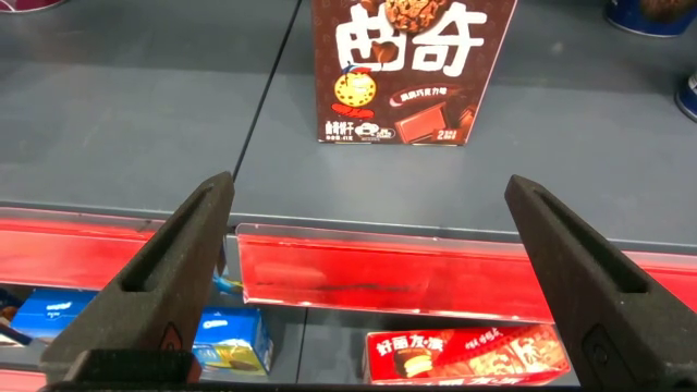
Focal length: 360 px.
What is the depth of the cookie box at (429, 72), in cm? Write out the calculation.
Actual size ~ 8.8 cm
Edge pixels: (315, 72), (491, 72)
Size in the image = 491 - 315 = 176 px
Depth = focal length * actual size / size in the image = 360 * 8.8 / 176 = 18.0 cm
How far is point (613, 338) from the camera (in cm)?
7.3
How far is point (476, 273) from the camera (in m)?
0.176
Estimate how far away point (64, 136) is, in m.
0.222
